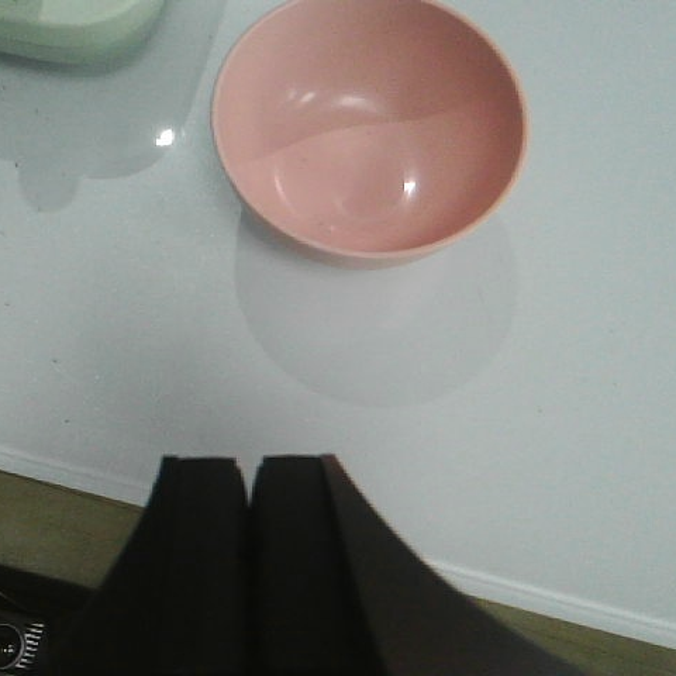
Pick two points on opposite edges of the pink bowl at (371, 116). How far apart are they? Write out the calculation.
Real span ~ 13.1 cm
Opposite edges: (214, 130), (526, 130)
Span in the image = 526 - 214 = 312 px
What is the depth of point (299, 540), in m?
0.09
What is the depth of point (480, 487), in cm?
30.7
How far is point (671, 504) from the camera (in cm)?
30.4
